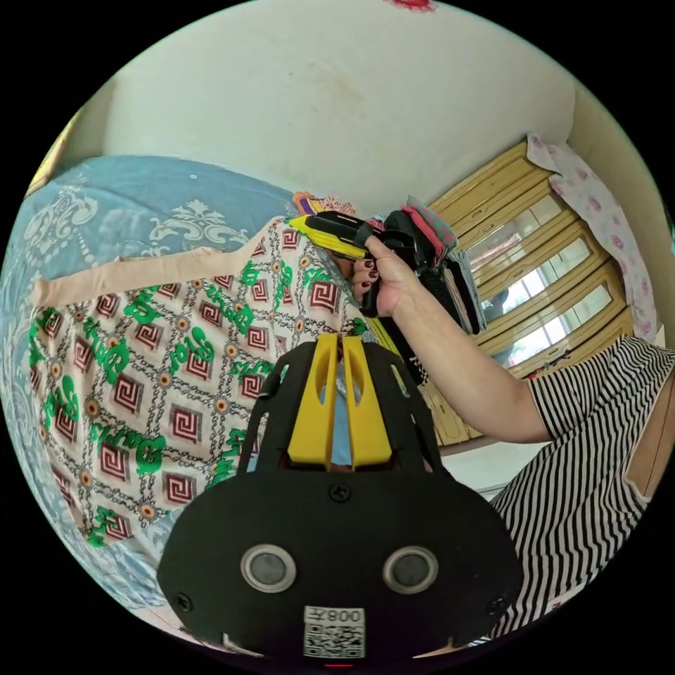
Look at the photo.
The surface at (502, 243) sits 133.6 cm from the camera.
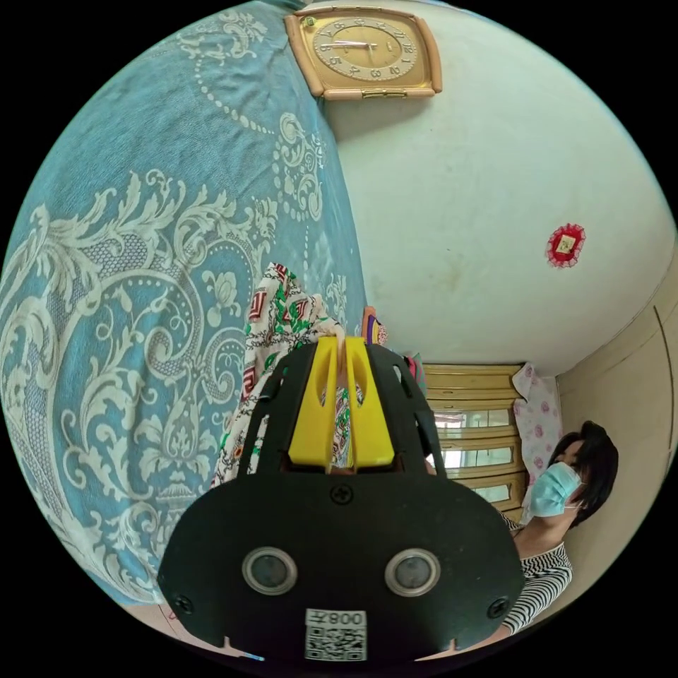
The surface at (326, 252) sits 60.7 cm from the camera.
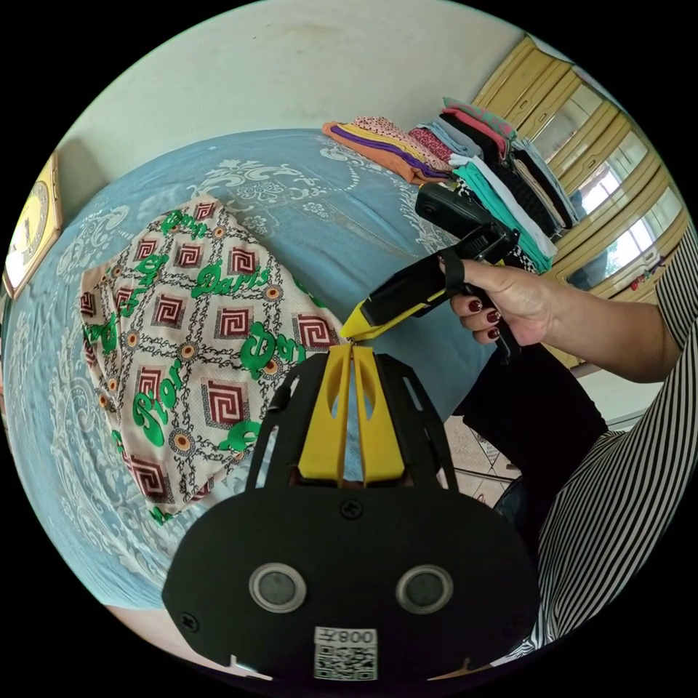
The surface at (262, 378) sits 22.9 cm from the camera.
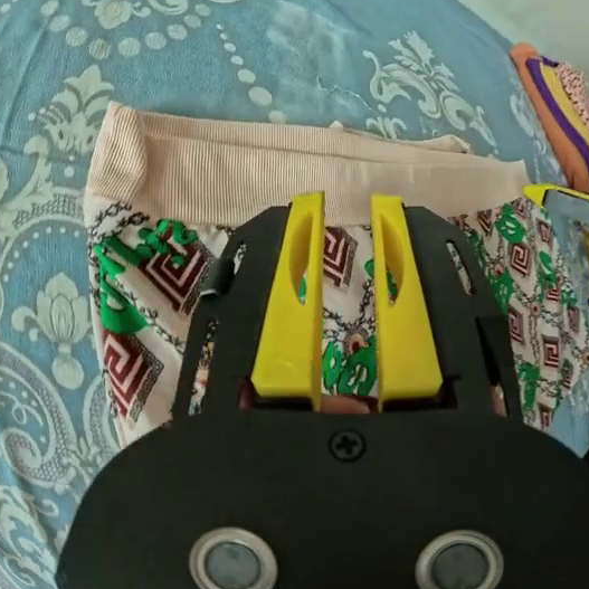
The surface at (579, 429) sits 49.0 cm from the camera.
